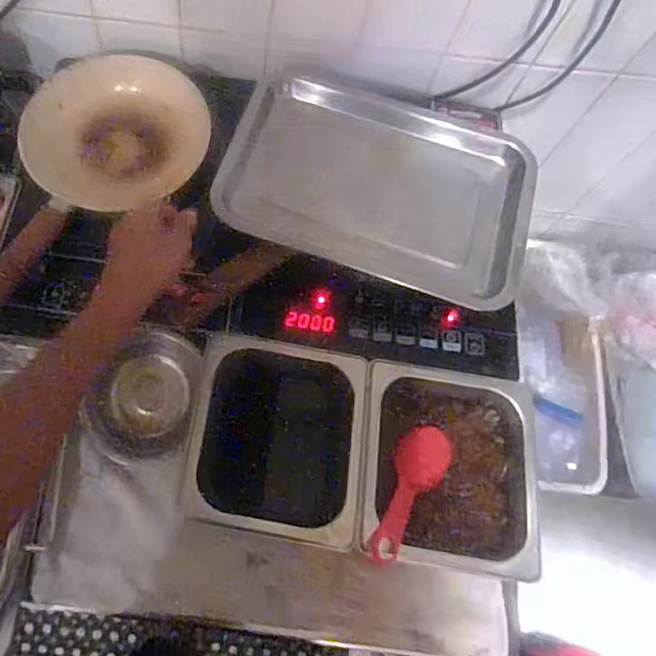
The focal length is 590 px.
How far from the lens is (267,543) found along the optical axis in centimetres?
62.5

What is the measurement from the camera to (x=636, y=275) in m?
1.068

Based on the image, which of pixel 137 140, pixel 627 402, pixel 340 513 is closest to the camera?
pixel 340 513

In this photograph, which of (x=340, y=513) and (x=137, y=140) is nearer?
(x=340, y=513)

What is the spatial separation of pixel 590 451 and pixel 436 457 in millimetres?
440

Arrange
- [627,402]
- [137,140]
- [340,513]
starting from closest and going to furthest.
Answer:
[340,513], [137,140], [627,402]

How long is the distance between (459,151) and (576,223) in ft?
1.646

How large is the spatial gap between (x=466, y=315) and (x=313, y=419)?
0.192 meters

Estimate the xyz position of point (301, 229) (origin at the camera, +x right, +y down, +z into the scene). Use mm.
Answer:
(-32, -108, 620)

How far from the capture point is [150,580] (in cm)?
58.9

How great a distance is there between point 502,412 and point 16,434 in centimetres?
46.6

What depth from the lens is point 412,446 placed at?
60.1 centimetres

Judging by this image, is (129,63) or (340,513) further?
(129,63)

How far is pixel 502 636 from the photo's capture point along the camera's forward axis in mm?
614

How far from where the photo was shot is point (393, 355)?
24.68 inches

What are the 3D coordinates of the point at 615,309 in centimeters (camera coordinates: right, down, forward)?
(45.0, -4.1, 104.0)

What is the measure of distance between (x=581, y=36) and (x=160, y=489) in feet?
2.125

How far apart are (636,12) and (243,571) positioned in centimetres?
68.4

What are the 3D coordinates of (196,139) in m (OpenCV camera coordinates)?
(-0.150, -0.215, 0.631)

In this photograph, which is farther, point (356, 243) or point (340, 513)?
point (356, 243)

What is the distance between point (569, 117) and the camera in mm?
781

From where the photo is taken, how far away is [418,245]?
0.634 metres

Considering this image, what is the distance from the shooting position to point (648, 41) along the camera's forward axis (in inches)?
25.93
